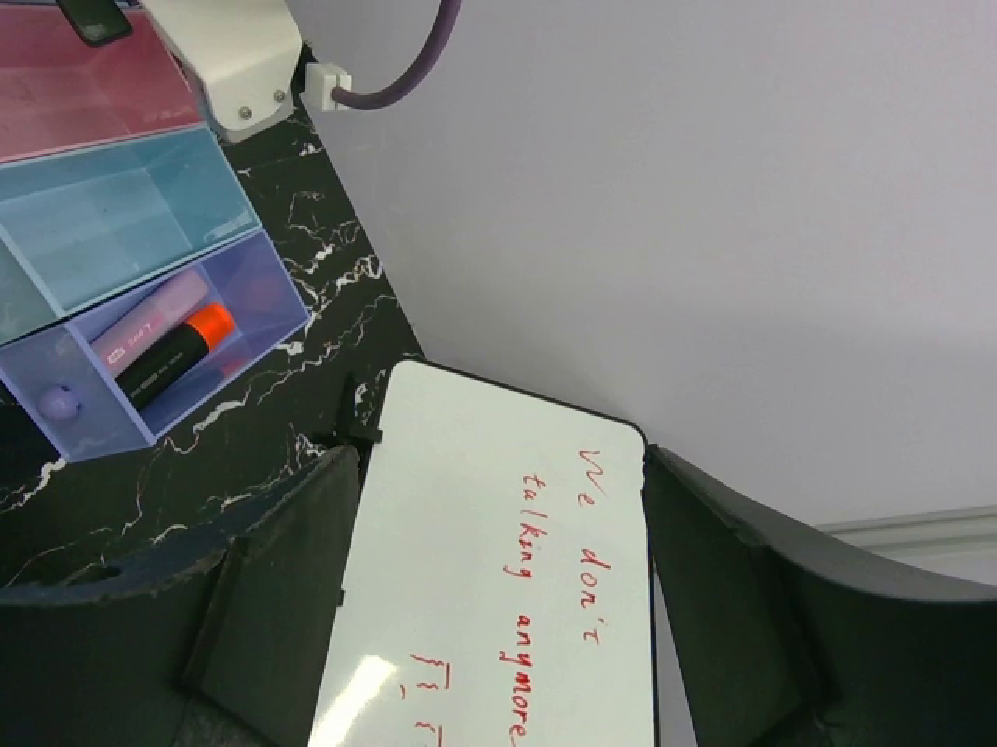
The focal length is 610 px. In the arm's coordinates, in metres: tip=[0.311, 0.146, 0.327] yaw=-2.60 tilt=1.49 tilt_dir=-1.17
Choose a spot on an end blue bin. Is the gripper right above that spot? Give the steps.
End blue bin: at (98, 218)
Spot straight below the gripper: left of the picture
Gap right in the picture: about -0.001 m
Gap up in the picture: about 0.236 m
Picture right, in the arm's axes = (cos(yaw), sin(yaw)) = (cos(-2.60), sin(-2.60)) = (-0.857, -0.516)
Picture up, in the arm's axes = (-sin(yaw), cos(yaw)) = (0.516, -0.857)
Move = gap right * picture right + gap up * picture up = -0.001 * (-0.857, -0.516) + 0.236 * (0.516, -0.857) = (0.123, -0.202) m
New position = tip + move = (0.311, 0.146) + (0.123, -0.202) = (0.434, -0.056) m
Length of the move = sqrt(0.123^2 + (-0.202)^2) = 0.237 m
Lined up (within 0.02 m)? 0.237 >= 0.02, so no
